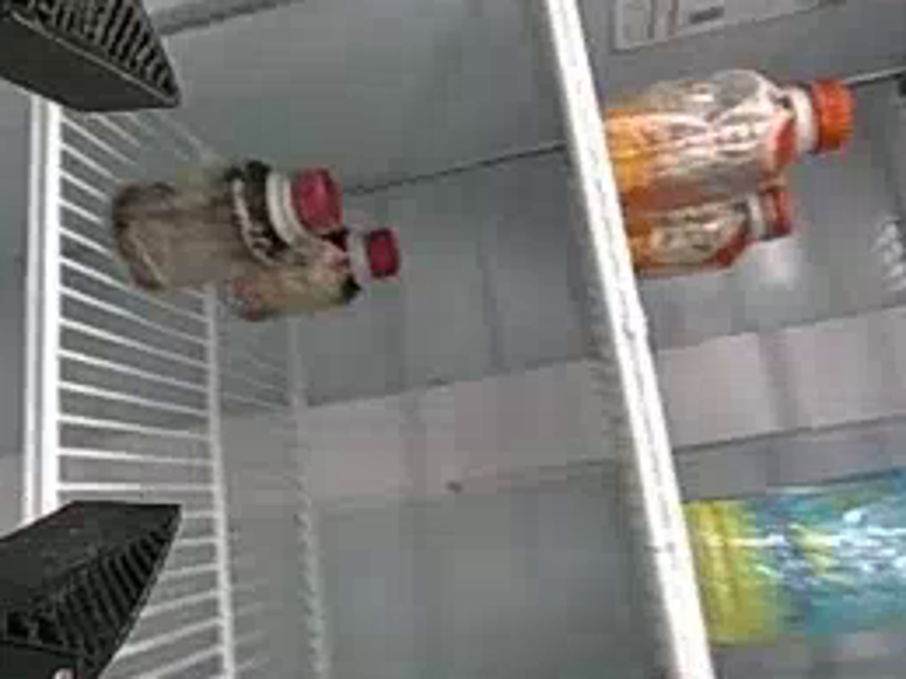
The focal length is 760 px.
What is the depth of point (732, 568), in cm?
33.1
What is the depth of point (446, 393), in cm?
66.8
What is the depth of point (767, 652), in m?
0.584
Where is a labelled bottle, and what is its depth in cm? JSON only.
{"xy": [708, 138], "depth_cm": 38.0}
